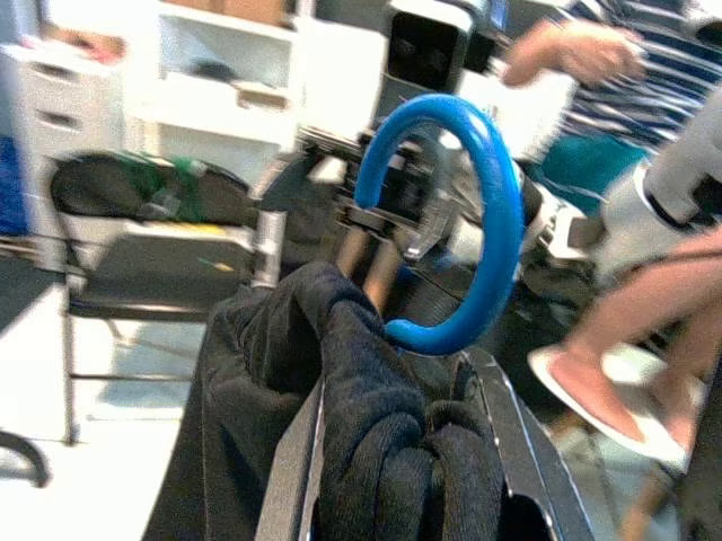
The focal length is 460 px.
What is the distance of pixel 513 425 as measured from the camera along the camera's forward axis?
7.5cm

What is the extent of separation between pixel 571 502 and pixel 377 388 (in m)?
0.033

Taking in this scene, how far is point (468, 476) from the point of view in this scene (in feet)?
0.205

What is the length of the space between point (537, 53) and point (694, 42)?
0.352 m

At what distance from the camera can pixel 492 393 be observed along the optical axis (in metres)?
0.083

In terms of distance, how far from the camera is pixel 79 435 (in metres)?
1.081

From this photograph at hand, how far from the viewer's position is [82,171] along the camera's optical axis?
0.885 m

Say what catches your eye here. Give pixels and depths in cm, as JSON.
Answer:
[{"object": "hook", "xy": [502, 214], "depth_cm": 8.0}]

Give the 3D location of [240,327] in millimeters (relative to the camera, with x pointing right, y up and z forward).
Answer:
(-39, -19, 146)

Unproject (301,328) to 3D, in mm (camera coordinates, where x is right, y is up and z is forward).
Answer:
(-15, -14, 109)

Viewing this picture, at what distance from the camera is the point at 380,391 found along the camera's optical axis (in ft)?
0.255

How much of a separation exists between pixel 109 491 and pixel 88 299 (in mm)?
422

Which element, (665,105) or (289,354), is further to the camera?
(665,105)

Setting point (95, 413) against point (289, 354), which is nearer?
point (289, 354)

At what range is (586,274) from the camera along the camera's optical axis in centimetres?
37.3

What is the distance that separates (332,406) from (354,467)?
0.039 ft

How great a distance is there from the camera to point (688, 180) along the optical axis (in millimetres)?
282

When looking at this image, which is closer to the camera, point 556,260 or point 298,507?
point 298,507
